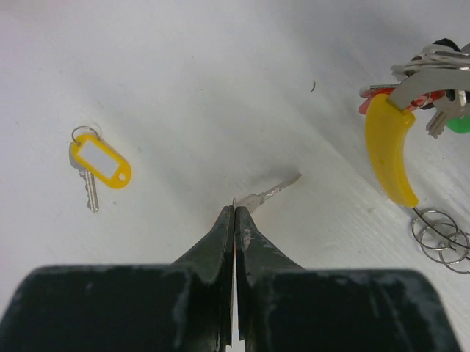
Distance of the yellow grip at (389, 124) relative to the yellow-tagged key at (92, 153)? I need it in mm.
Somewhere around 184 millimetres.

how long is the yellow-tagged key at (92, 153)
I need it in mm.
It's about 49 millimetres long.

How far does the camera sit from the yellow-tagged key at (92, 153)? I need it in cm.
Around 19.9 centimetres.

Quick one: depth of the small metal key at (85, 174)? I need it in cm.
About 20.4 centimetres.

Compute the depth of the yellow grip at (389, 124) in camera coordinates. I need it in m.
0.109 metres or so.

